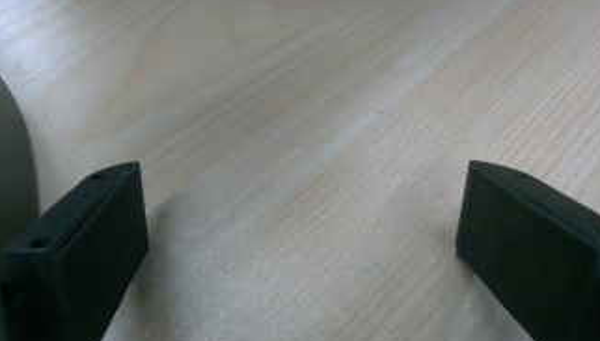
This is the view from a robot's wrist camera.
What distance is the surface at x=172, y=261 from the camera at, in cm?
The camera is 10.0 centimeters from the surface at x=172, y=261.

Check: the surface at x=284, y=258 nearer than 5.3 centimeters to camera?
No

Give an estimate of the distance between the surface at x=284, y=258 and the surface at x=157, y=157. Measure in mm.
Somewhere around 46 millimeters.

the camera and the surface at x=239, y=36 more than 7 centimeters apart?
Yes

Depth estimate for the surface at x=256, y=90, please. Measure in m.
Somewhere near 0.126 meters.

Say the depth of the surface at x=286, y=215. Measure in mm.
I'd estimate 108 millimeters.

